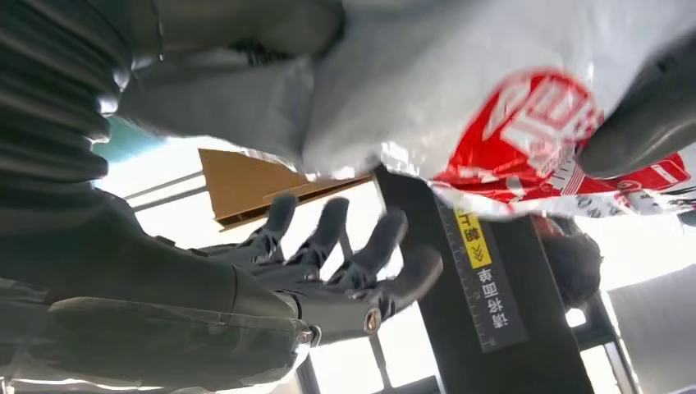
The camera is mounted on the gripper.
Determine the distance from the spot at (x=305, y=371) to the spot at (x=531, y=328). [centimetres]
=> 194.2 cm
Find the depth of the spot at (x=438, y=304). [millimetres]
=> 372 mm
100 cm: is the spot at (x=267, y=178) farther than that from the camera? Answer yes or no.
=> no
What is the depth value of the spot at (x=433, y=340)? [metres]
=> 0.368 m
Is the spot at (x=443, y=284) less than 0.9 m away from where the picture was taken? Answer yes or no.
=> yes
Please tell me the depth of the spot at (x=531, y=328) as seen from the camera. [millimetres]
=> 364 mm
